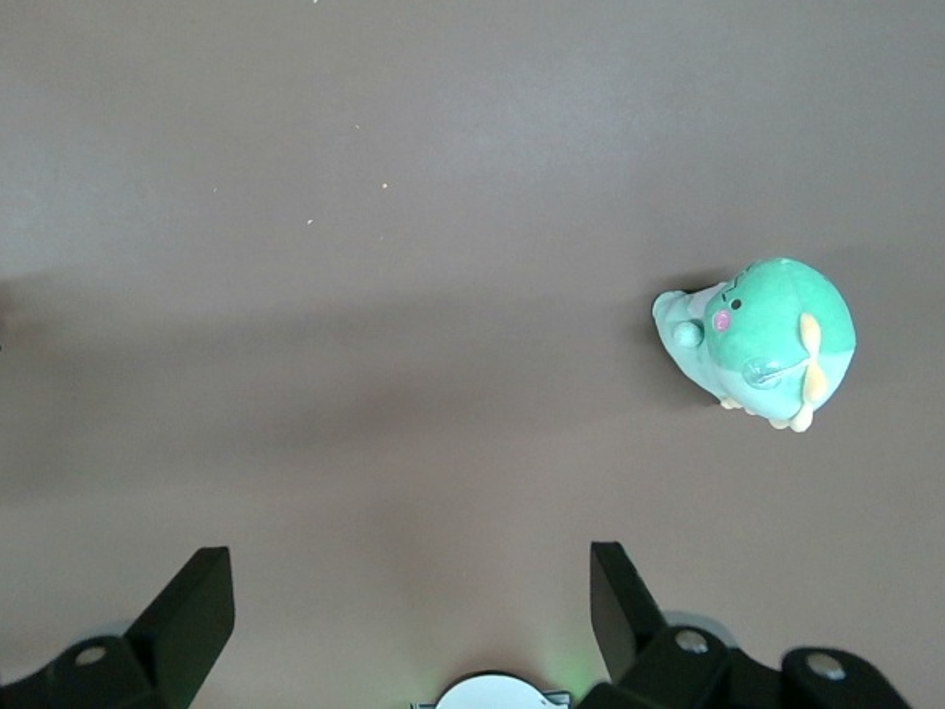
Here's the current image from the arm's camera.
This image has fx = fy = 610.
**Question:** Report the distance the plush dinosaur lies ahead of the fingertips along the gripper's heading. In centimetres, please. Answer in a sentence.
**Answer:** Along where the gripper points, the separation between its tips and the plush dinosaur is 28.2 centimetres.

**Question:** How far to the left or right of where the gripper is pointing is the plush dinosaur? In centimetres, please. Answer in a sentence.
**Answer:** The left-right offset of the plush dinosaur with respect to the end effector is 24.3 centimetres to the right.

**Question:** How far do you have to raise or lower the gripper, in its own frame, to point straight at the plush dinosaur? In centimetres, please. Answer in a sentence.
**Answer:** The vertical component of the plush dinosaur's offset from the gripper axis, in the wrist image, is 2.4 centimetres up.

